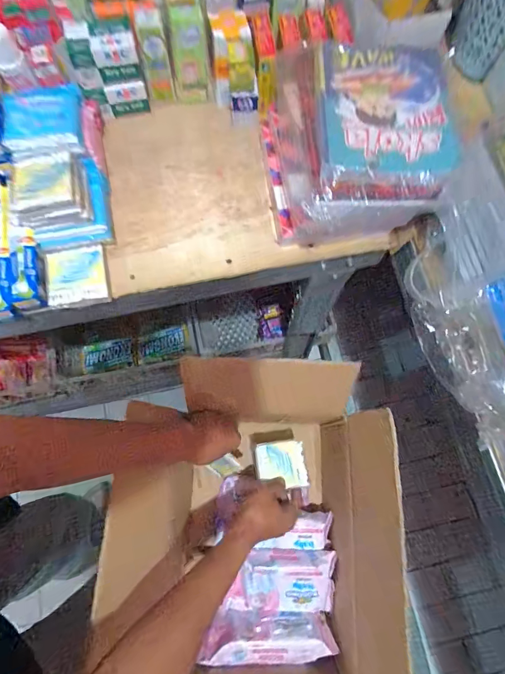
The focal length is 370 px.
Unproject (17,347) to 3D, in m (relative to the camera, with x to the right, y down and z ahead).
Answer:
(-0.674, 0.030, 1.056)

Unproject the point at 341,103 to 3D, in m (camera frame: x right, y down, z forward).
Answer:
(0.110, -0.286, 0.452)

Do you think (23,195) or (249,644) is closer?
(23,195)

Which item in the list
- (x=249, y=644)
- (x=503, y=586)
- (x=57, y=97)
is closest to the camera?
(x=57, y=97)

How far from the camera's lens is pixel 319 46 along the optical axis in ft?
1.64

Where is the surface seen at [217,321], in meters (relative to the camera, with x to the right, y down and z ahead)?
(-0.114, -0.052, 1.204)

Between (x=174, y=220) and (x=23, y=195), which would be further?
(x=174, y=220)

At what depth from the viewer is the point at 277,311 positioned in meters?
1.16

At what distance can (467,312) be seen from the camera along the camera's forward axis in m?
0.46

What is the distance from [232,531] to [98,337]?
0.81 meters

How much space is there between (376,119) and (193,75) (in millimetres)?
299

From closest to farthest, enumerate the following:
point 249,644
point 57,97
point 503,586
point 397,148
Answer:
point 397,148
point 57,97
point 249,644
point 503,586

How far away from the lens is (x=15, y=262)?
47.6cm

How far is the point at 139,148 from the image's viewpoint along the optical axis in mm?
573

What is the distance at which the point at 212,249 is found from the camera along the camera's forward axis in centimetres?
52.8

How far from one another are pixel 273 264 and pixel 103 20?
40.9 centimetres

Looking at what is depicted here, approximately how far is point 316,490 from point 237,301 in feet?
2.06

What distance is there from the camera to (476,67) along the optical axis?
2.035 feet

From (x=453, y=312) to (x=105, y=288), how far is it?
45.0 centimetres

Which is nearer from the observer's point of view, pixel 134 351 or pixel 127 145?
pixel 127 145

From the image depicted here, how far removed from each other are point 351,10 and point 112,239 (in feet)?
1.74

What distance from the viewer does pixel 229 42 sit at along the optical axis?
516mm

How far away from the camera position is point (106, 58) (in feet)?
1.67
